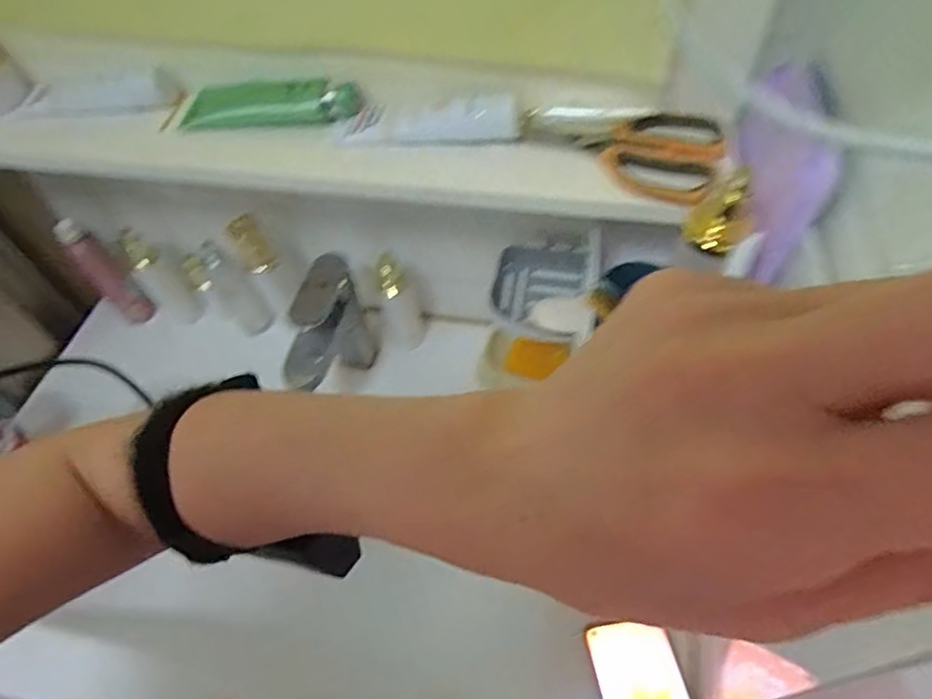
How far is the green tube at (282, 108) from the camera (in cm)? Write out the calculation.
Edge pixels: (185, 109), (366, 101)
Physical span: about 15.8 cm
Span in the image = sqrt((366 - 185)^2 + (109 - 101)^2) = 181 px
Focal length: about 580 px
Distance from the camera = focal length * physical span / span in the image = 580 * 15.8 / 181 = 50.6 cm
